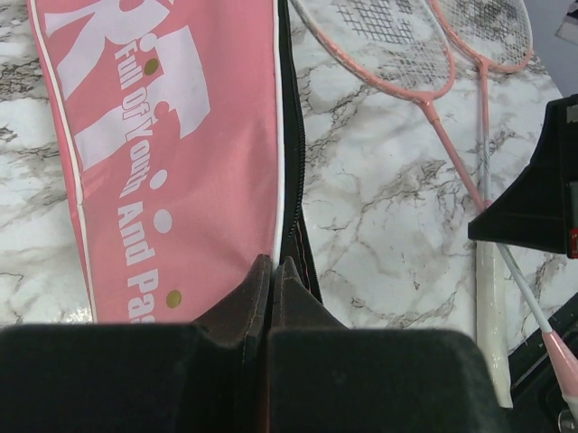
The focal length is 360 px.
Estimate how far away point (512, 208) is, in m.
0.26
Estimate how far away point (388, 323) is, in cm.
31.7
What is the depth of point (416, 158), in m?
0.39
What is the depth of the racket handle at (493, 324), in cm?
32.0
